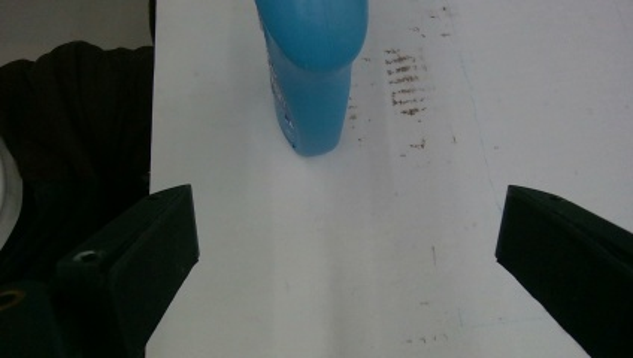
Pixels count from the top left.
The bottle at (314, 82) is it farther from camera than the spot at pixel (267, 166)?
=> no
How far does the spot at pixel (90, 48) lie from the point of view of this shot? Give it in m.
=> 0.445 metres
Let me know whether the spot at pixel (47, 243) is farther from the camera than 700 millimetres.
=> no
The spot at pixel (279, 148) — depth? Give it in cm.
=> 29.1 centimetres
